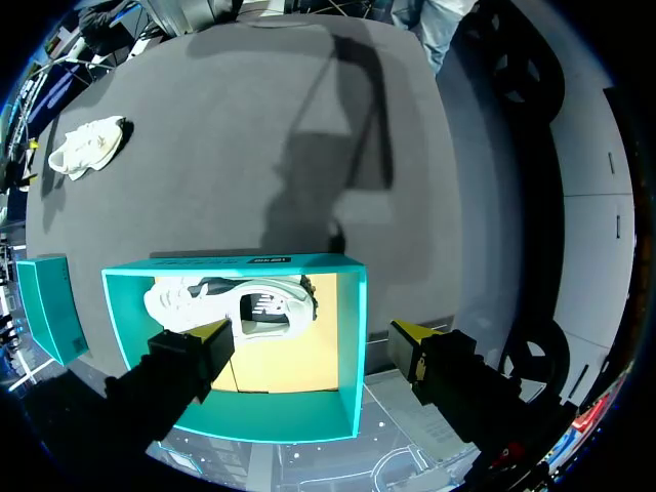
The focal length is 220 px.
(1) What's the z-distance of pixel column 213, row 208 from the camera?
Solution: 33.9 centimetres
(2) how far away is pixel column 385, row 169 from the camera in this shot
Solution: 36.7 centimetres
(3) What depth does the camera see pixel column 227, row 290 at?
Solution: 26.5 centimetres
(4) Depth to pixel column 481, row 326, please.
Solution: 42.4 centimetres
